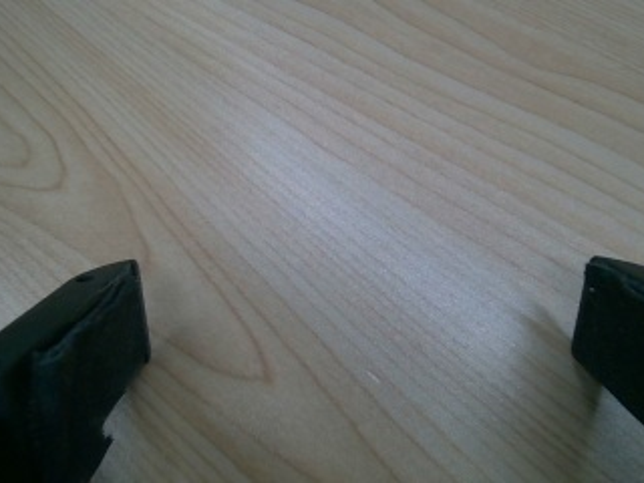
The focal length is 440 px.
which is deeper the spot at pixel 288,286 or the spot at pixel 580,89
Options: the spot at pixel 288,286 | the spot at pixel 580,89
the spot at pixel 580,89
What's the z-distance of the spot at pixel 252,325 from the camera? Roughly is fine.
4 inches
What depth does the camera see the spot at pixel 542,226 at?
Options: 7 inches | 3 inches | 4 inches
4 inches
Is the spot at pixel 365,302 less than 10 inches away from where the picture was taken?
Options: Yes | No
Yes
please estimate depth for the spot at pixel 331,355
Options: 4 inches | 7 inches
4 inches
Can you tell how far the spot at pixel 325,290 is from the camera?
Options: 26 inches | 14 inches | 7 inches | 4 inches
4 inches
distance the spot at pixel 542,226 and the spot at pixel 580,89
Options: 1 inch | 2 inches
2 inches
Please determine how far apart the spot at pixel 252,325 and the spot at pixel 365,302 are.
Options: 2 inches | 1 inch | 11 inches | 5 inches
1 inch
